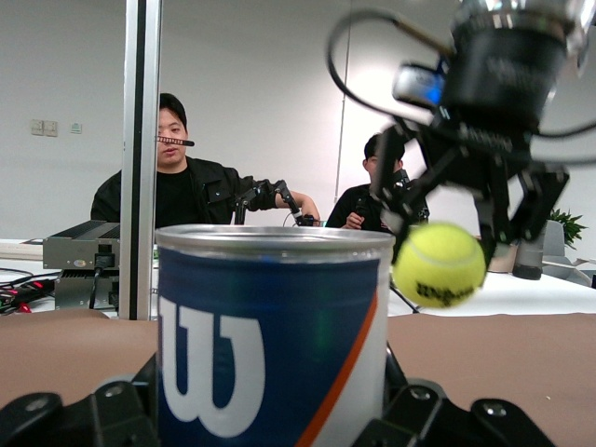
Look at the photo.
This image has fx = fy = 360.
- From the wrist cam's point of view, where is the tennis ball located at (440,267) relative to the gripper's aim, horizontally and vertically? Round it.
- 10 centimeters to the right and 3 centimeters up in the tool frame.
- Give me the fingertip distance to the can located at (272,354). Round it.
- approx 8 centimeters
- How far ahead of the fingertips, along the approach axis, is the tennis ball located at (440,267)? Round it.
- 6 centimeters.
